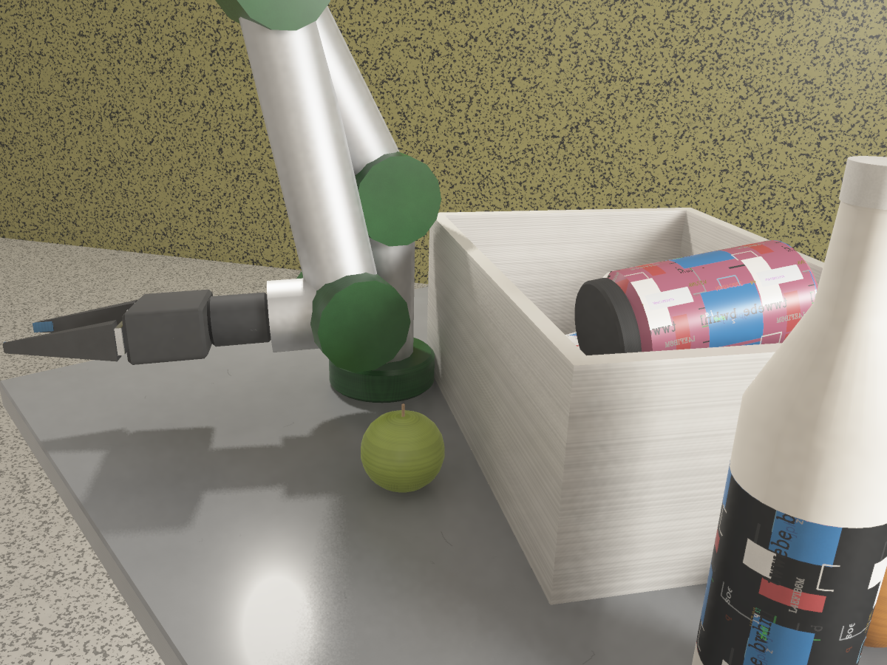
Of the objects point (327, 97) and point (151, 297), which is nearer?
point (327, 97)

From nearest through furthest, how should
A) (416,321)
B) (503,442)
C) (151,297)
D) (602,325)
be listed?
(602,325) < (503,442) < (151,297) < (416,321)

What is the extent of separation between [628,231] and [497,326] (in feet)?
1.07

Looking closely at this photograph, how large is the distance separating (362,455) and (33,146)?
3750mm

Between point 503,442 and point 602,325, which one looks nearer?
point 602,325

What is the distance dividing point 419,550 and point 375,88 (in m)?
2.87

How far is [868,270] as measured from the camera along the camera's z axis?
12.45 inches

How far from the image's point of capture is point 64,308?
298.1cm

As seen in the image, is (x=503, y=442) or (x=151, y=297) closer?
(x=503, y=442)

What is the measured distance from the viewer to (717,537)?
0.39 meters

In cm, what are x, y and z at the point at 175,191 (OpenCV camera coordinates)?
(-124.2, -65.6, 357.0)

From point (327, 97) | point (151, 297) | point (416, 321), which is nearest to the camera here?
point (327, 97)

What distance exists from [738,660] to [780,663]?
21mm

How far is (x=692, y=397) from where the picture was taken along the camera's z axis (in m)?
0.47

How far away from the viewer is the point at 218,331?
66.0 cm

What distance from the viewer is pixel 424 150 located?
320.2 cm

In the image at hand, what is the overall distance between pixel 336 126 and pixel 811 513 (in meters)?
0.47

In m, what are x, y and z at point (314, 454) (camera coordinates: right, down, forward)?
(-0.112, 0.106, 0.669)

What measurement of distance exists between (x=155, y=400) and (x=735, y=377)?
1.791 feet

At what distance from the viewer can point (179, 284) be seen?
3294 millimetres

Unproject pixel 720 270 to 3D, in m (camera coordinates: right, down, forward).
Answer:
(0.189, -0.042, 0.526)

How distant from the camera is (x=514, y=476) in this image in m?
0.56

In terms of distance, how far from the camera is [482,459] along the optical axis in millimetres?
649
